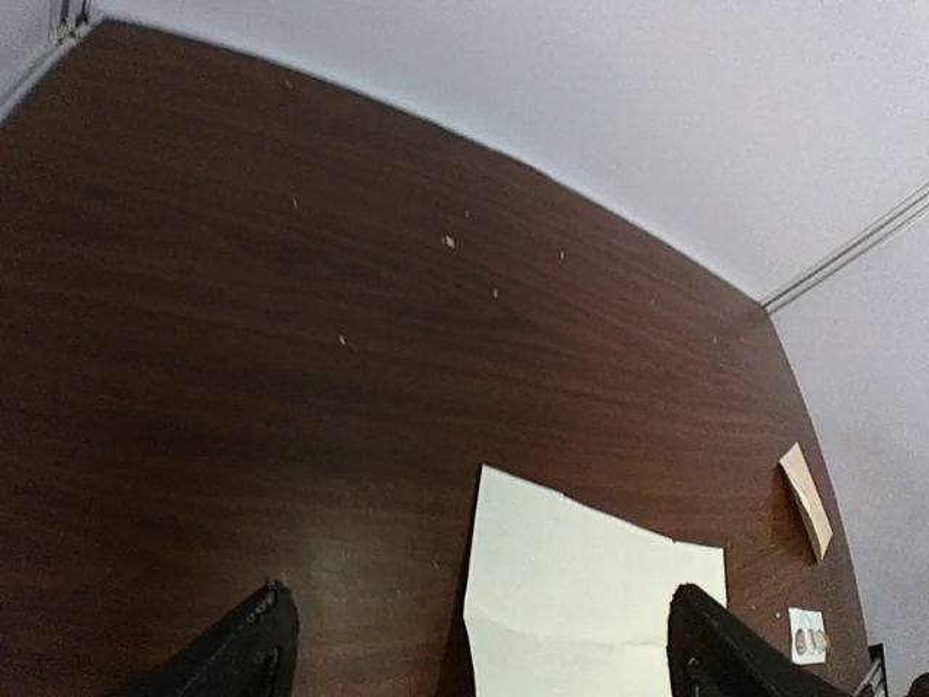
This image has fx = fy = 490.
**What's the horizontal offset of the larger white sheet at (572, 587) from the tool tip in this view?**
5.9 cm right, more or less.

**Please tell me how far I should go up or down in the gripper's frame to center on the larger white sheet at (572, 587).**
Shift 16.6 cm down.

